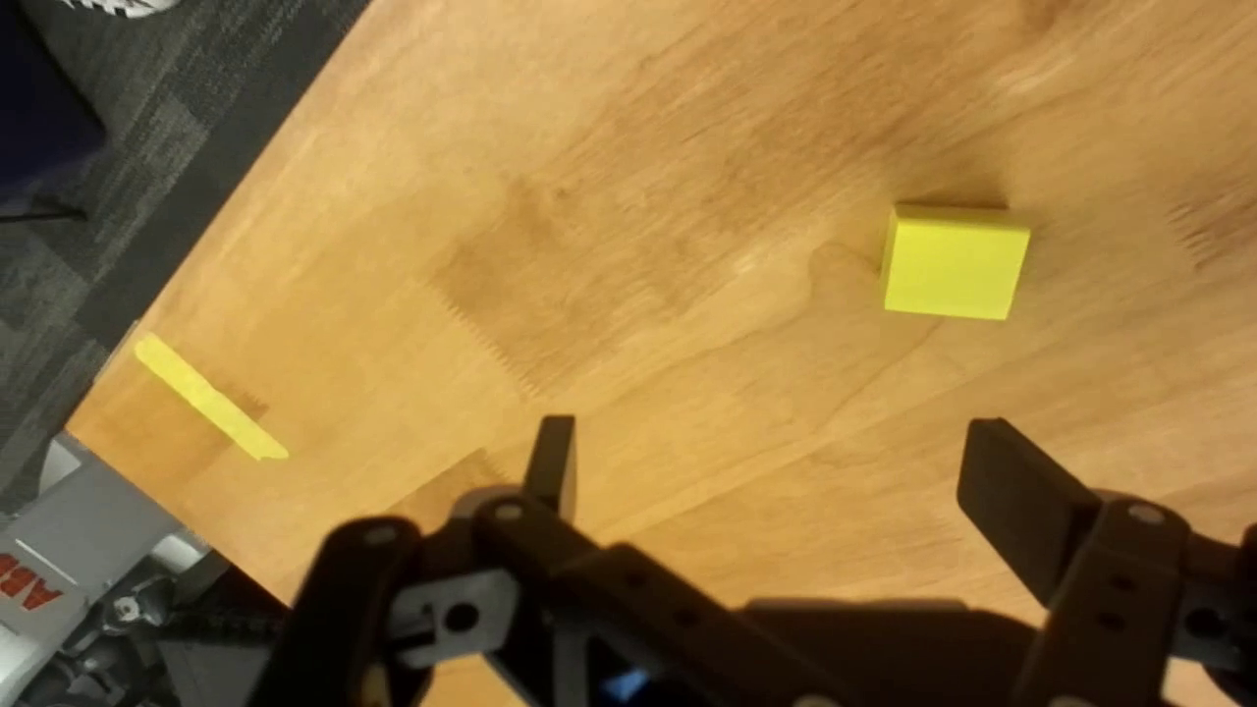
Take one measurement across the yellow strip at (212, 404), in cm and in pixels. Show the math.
True size ≈ 9.0 cm
Edges: (137, 339), (277, 460)
Size in pixels = √((277 - 137)² + (460 - 339)²) = 185 px
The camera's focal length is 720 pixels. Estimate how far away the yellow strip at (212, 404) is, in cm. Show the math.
Depth = focal length · true size / size in pixels = 720 · 9.0 / 185 = 35.0 cm
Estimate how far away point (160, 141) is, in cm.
125.6
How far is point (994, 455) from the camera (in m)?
0.15
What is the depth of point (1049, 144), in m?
0.21
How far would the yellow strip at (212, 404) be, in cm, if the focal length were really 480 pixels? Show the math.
Depth = focal length · true size / size in pixels = 480 · 9.0 / 185 = 23.4 cm
